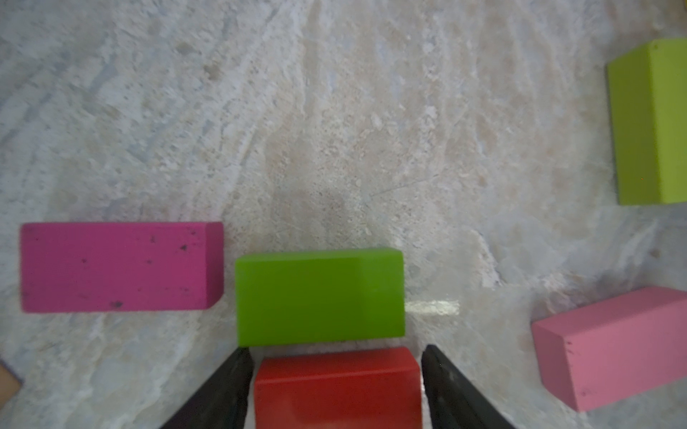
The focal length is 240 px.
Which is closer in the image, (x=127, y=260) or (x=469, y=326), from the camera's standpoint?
(x=127, y=260)

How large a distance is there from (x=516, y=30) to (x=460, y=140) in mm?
52

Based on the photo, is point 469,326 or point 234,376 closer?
point 234,376

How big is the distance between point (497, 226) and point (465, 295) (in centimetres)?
3.1

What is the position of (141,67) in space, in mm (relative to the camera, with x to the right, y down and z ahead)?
(-78, -56, 95)

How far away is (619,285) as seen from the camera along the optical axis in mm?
109

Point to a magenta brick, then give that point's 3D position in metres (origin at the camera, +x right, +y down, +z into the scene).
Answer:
(115, 267), at (-0.075, 0.015, 0.081)

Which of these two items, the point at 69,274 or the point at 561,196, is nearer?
the point at 69,274

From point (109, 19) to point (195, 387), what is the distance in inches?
5.51

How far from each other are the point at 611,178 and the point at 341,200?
122 millimetres

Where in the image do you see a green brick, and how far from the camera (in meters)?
(319, 297), 0.085 meters

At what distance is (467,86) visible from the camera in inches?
4.07

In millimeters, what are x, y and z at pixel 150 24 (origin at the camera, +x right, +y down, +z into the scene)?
(-74, -72, 95)

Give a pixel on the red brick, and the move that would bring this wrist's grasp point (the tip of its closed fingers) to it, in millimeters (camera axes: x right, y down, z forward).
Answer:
(336, 388), offset (-1, 6, -9)

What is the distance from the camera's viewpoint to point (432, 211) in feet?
0.34

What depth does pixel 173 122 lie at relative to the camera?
9.6cm

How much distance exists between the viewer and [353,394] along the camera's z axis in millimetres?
86

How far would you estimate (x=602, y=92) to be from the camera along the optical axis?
0.11m

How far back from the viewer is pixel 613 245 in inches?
4.27

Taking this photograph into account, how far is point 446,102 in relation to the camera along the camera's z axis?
0.337ft
